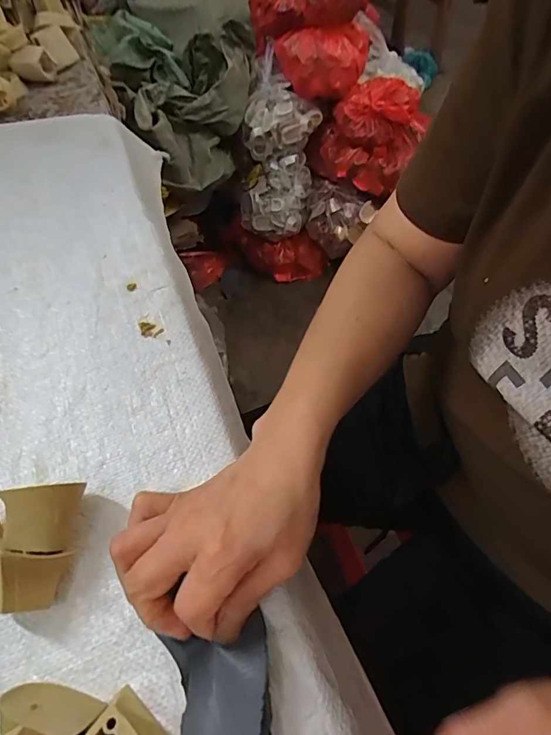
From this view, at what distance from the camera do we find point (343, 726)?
0.246m

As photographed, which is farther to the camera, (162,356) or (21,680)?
(162,356)

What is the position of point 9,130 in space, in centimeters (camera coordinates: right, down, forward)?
(-29.3, -26.0, 50.8)

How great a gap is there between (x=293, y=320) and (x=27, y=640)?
1065 millimetres

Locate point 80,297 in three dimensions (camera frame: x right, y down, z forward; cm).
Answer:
(-17.1, -6.1, 40.5)

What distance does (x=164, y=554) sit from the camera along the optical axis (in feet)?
0.820

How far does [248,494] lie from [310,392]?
76mm

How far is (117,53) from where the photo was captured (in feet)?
3.360

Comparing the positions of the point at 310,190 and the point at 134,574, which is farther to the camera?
the point at 310,190

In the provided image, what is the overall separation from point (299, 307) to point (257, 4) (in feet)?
2.565

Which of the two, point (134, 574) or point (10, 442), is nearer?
point (134, 574)

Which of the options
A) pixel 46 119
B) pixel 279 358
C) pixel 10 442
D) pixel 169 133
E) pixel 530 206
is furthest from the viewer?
pixel 279 358

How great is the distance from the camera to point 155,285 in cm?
40.9

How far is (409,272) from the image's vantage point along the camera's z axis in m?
0.338

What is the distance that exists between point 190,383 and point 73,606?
16.4 cm

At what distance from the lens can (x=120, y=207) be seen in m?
0.464

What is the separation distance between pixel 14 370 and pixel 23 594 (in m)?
0.181

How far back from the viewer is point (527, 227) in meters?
0.241

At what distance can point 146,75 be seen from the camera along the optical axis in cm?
107.2

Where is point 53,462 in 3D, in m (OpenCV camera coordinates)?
(-0.158, 0.067, 0.329)

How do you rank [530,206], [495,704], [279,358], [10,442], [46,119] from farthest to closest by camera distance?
[279,358], [46,119], [10,442], [530,206], [495,704]

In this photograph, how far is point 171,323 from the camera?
38.8 centimetres

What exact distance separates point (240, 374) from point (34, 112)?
0.747 m
